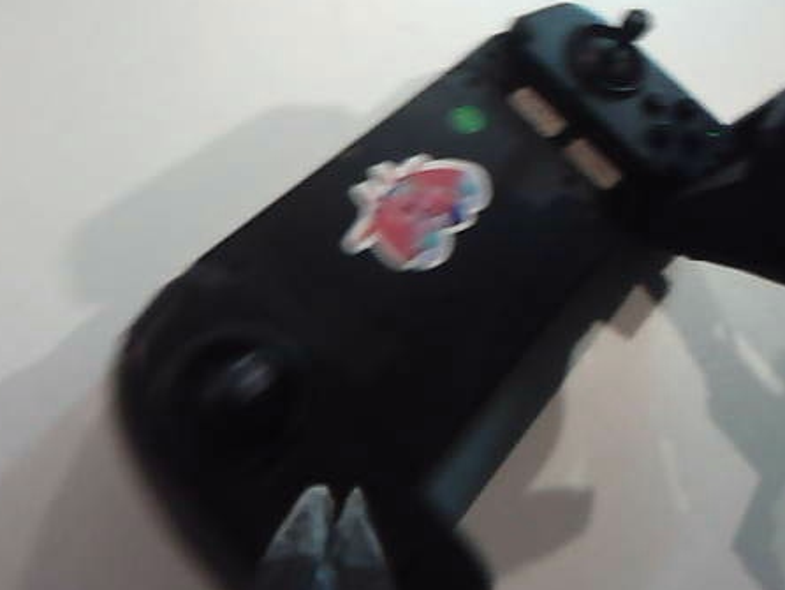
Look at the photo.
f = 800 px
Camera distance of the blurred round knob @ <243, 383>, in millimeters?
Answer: Roughly 183 millimeters.
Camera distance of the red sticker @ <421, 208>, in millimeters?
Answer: Roughly 236 millimeters.
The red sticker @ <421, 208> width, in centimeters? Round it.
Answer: Approximately 4 centimeters.
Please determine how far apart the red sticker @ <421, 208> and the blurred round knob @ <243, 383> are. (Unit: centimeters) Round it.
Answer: Roughly 8 centimeters in a straight line.
